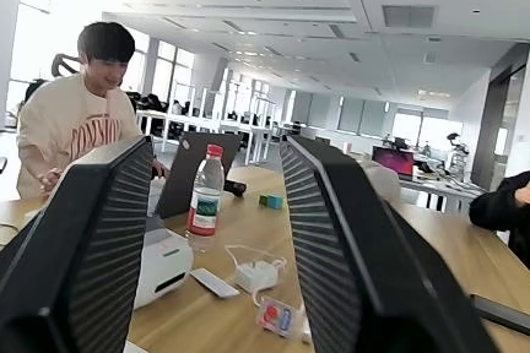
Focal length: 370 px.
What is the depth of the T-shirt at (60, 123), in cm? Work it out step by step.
True span: about 36.7 cm
Edge pixels: (17, 143), (126, 94)
Span in the image = sqrt((126 - 17)^2 + (143 - 94)^2) = 120 px
Depth = focal length * true span / span in the image = 370 * 36.7 / 120 = 113.2 cm
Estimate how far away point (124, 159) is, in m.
0.08
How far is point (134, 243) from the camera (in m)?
0.08
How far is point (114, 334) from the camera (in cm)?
7.1
